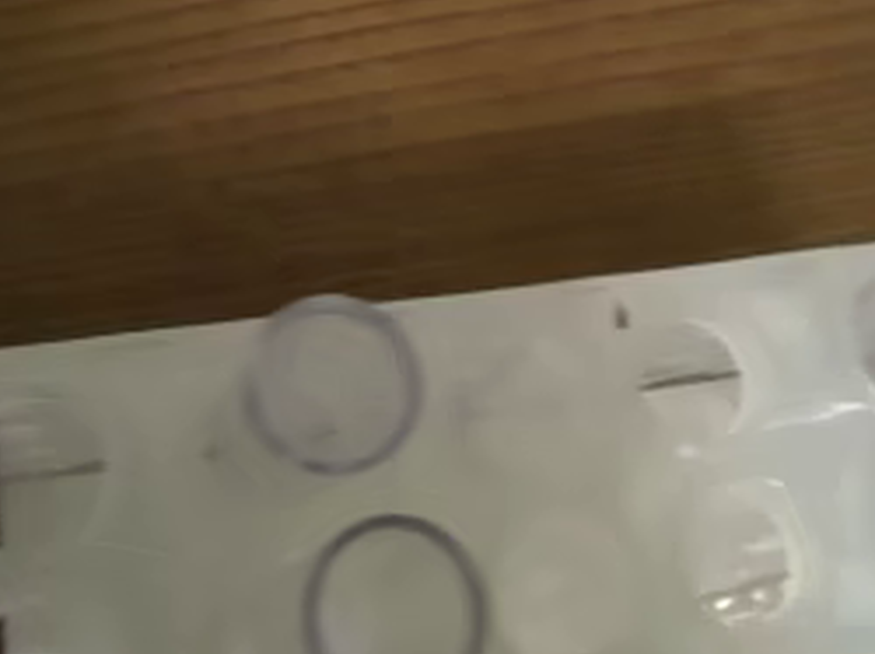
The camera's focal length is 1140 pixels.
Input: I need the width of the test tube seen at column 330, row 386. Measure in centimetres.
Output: 2.2 cm
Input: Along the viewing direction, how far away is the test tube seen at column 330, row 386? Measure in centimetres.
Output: 14.4 cm
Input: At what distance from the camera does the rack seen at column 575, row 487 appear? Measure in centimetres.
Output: 14.6 cm
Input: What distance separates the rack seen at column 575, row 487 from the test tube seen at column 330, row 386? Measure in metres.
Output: 0.034 m
